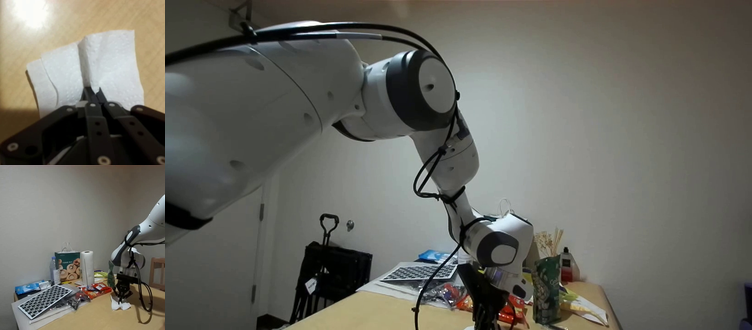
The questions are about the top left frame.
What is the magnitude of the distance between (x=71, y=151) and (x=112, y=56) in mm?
109

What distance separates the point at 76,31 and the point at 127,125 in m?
0.107

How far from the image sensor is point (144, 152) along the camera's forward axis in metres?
0.077

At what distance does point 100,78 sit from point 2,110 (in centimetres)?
9.8

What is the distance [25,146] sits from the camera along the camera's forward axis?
8.4 centimetres

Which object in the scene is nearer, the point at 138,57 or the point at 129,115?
the point at 129,115

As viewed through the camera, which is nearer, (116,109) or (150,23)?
(116,109)

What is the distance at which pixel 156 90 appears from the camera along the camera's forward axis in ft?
0.676

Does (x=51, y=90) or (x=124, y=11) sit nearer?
(x=51, y=90)

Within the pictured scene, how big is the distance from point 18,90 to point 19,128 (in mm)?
37

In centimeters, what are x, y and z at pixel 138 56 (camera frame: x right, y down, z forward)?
(6.1, -2.9, 19.4)

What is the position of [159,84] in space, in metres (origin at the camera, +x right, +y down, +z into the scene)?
(0.088, 0.002, 0.207)

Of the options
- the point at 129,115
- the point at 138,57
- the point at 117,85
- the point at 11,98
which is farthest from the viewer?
the point at 138,57

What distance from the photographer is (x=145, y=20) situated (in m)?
0.194

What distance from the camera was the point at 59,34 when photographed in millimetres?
163

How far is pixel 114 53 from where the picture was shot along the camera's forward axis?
17.0 centimetres

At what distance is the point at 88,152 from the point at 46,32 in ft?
0.395

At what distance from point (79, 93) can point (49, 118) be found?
0.211ft

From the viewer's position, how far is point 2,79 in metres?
0.148

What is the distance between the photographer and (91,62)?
160 millimetres

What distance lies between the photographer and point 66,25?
0.165 m

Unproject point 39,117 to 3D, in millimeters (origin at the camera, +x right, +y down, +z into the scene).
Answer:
(-42, 35, 162)

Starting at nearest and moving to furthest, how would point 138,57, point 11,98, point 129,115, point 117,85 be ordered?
point 129,115 → point 11,98 → point 117,85 → point 138,57
